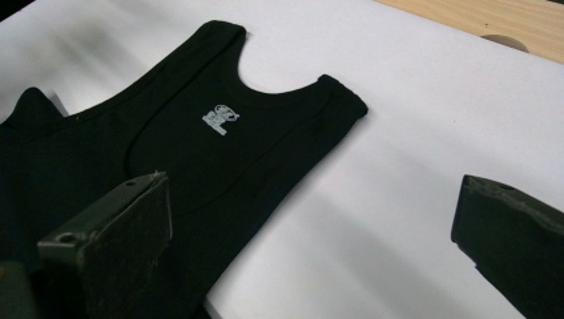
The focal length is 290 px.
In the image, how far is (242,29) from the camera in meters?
0.297

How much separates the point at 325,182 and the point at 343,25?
164 millimetres

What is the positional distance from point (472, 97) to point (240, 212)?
0.191 meters

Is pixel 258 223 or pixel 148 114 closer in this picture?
pixel 258 223

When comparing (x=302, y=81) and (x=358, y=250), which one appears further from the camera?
(x=302, y=81)

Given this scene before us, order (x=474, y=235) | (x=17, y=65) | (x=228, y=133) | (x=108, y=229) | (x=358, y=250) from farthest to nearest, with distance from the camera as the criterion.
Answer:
(x=17, y=65) > (x=228, y=133) > (x=358, y=250) > (x=474, y=235) > (x=108, y=229)

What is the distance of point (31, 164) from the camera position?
0.882 feet

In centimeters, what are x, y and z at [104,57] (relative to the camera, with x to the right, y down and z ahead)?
(-20.4, -11.7, 33.0)

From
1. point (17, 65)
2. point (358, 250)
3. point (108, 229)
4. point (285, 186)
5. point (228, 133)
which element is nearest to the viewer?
point (108, 229)

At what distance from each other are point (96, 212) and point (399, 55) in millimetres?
252

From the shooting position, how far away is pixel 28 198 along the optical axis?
250 mm

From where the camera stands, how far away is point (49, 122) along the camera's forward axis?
0.951ft

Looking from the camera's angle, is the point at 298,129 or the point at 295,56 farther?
the point at 295,56

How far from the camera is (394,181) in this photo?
196 mm

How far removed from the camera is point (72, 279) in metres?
0.053

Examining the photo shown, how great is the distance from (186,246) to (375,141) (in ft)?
0.504

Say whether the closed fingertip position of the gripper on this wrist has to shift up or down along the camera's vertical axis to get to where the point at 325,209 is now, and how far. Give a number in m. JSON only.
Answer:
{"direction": "down", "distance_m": 0.027}

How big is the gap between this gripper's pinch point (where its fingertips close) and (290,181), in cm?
9.5

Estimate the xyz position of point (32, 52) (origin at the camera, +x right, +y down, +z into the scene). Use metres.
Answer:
(-0.318, -0.137, 0.367)

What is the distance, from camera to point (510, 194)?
0.244 ft

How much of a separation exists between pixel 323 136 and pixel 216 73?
12.8cm

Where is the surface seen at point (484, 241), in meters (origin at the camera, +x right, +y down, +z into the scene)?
(0.057, 0.023, 0.080)

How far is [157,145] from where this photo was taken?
24.8 centimetres

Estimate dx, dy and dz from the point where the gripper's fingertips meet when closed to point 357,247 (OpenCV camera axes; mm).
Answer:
(38, 49, 68)

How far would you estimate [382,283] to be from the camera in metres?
0.168

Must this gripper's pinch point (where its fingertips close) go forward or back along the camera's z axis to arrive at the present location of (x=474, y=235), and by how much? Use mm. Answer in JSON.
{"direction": "back", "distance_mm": 28}

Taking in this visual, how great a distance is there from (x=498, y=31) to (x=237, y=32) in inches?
9.79
